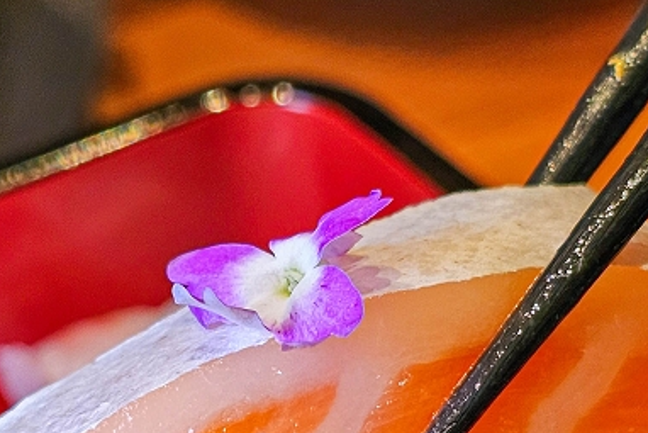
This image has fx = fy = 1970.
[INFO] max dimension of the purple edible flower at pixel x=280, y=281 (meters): 0.019
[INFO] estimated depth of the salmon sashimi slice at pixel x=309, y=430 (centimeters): 16.2
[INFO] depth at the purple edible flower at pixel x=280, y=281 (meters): 0.157
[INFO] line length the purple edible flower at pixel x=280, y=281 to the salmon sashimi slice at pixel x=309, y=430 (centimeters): 1.3
